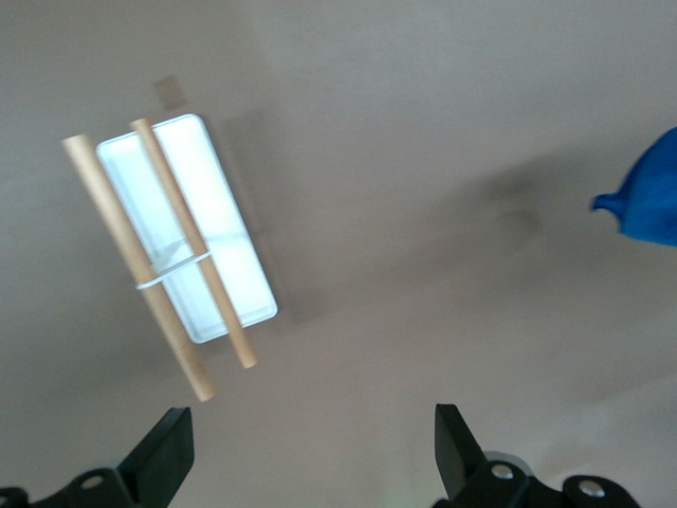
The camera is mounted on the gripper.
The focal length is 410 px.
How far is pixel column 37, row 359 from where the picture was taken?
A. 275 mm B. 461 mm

B

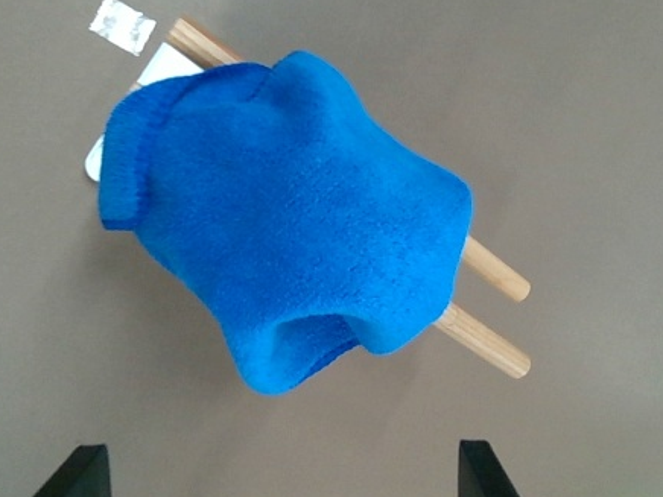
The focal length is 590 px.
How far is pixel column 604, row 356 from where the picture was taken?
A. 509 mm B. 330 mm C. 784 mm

A

